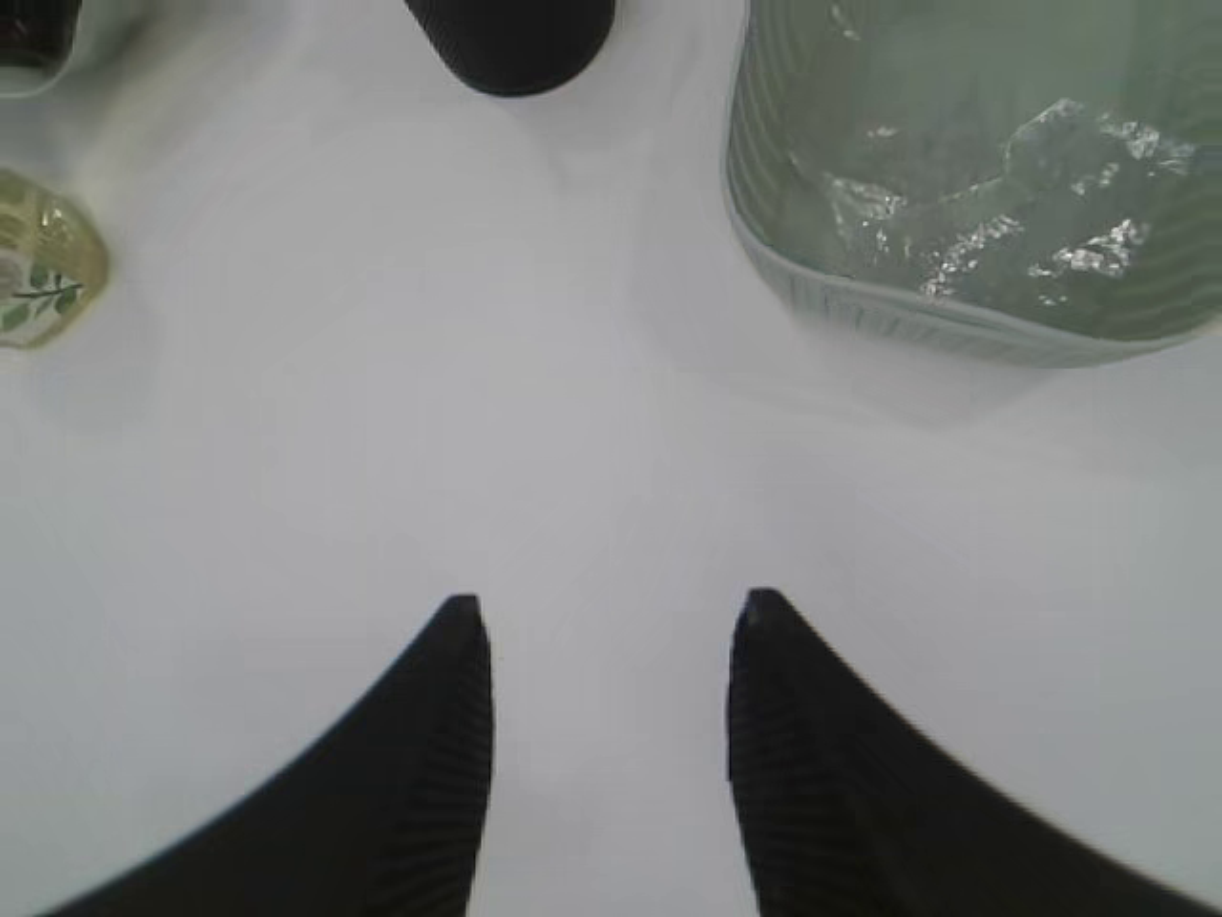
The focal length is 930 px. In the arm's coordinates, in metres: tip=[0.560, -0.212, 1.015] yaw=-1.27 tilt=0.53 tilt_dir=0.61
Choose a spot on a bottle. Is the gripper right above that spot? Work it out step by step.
Bottle: at (37, 260)
Going straight down, the gripper lands at: (704, 538)
Error right in the image ≈ -0.254 m
Error up in the image ≈ 0.109 m
Image right, in the arm's axes = (cos(yaw), sin(yaw)) = (cos(-1.27), sin(-1.27)) = (0.296, -0.955)
Image up, in the arm's axes = (-sin(yaw), cos(yaw)) = (0.955, 0.296)
Move = error right × image right + error up × image up = -0.254 × (0.296, -0.955) + 0.109 × (0.955, 0.296) = (0.029, 0.275) m
Target = tip + move = (0.560, -0.212) + (0.029, 0.275) = (0.589, 0.063) m
Distance to move = √(0.029² + 0.275²) = 0.277 m
Lined up (within 0.02 m)? 0.277 ≥ 0.02, so no
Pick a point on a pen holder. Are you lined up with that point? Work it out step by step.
Pen holder: at (510, 41)
Going straight down, the gripper lands at: (704, 538)
Error right in the image ≈ -0.065 m
Error up in the image ≈ 0.179 m
Image right, in the arm's axes = (cos(yaw), sin(yaw)) = (cos(-1.27), sin(-1.27)) = (0.296, -0.955)
Image up, in the arm's axes = (-sin(yaw), cos(yaw)) = (0.955, 0.296)
Move = error right × image right + error up × image up = -0.065 × (0.296, -0.955) + 0.179 × (0.955, 0.296) = (0.152, 0.115) m
Target = tip + move = (0.560, -0.212) + (0.152, 0.115) = (0.712, -0.097) m
Distance to move = √(0.152² + 0.115²) = 0.191 m
Lined up (within 0.02 m)? 0.191 ≥ 0.02, so no
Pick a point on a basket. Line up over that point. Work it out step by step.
Basket: at (766, 249)
Going straight down, the gripper lands at: (704, 538)
Error right in the image ≈ 0.023 m
Error up in the image ≈ 0.084 m
Image right, in the arm's axes = (cos(yaw), sin(yaw)) = (cos(-1.27), sin(-1.27)) = (0.296, -0.955)
Image up, in the arm's axes = (-sin(yaw), cos(yaw)) = (0.955, 0.296)
Move = error right × image right + error up × image up = 0.023 × (0.296, -0.955) + 0.084 × (0.955, 0.296) = (0.087, 0.003) m
Target = tip + move = (0.560, -0.212) + (0.087, 0.003) = (0.647, -0.209) m
Distance to move = √(0.087² + 0.003²) = 0.087 m
Lined up to begin with (within 0.02 m)? 0.087 ≥ 0.02, so no
